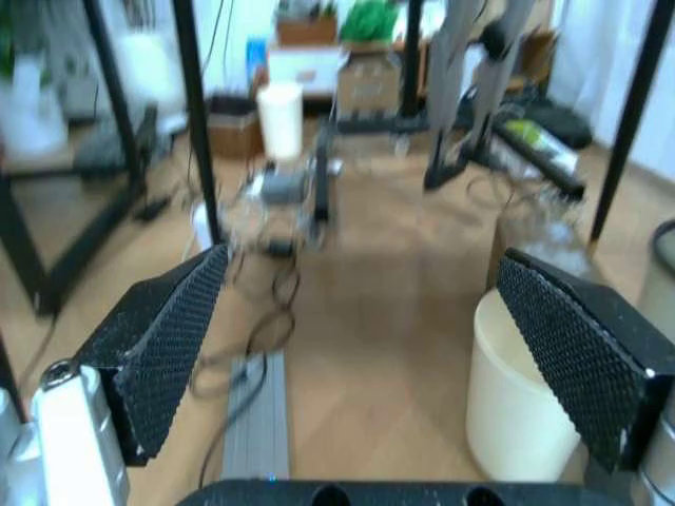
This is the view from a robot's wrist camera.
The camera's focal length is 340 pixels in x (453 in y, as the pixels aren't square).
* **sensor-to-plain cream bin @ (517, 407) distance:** 59cm.
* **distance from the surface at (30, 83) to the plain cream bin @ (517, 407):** 269cm.
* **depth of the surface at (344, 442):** 77cm.
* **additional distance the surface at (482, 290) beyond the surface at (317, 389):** 22cm.
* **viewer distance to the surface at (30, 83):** 198cm.
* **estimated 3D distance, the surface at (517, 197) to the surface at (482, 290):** 59cm.
